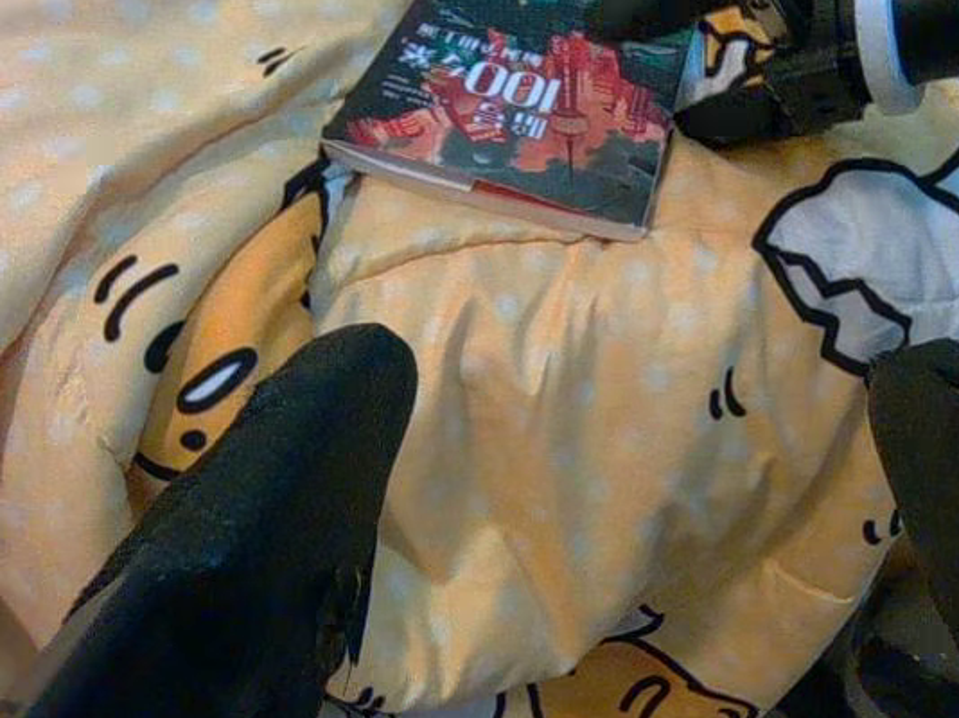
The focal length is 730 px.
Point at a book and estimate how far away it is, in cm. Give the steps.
Location: (489, 103)
Endpoints: (393, 32), (674, 100)
Span in pixels = √((674 - 393)² + (100 - 32)²) = 289 px
Real span ≈ 13.3 cm
Distance = focal length × real span / span in pixels = 730 × 13.3 / 289 = 33.6 cm
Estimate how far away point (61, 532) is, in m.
0.23
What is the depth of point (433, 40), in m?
0.34
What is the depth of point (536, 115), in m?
0.32
